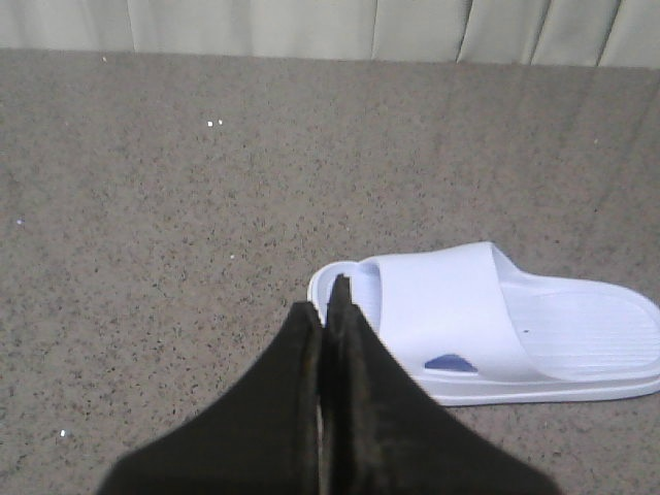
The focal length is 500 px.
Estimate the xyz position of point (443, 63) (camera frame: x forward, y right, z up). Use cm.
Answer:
(68.6, 15.3, 21.8)

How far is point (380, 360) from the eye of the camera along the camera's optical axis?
3.68 inches

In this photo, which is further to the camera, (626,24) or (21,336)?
(626,24)

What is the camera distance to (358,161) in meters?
0.503

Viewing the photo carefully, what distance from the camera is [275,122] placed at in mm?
557

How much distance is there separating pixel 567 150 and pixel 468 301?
30.4cm

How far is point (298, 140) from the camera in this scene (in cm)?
53.0

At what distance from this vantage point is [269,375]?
8.4 cm

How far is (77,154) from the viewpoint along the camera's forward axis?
19.61 inches

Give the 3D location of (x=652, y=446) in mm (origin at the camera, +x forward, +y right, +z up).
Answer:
(294, 186, -128)

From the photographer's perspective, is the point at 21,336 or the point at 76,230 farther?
the point at 76,230

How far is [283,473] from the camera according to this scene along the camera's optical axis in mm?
55

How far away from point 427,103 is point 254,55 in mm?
248

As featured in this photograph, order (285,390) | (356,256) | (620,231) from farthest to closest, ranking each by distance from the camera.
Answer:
(620,231) > (356,256) > (285,390)

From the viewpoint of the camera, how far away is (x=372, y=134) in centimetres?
54.2

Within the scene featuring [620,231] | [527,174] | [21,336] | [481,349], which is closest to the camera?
[481,349]

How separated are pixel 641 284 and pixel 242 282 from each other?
30.4 centimetres

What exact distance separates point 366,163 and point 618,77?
1.316 feet

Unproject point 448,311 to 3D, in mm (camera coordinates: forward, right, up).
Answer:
(306, 71, -53)

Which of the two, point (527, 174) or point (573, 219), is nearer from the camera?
point (573, 219)

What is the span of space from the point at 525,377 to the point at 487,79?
1.501 ft

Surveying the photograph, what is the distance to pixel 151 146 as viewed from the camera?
0.511 m

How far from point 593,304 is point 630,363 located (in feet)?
0.149
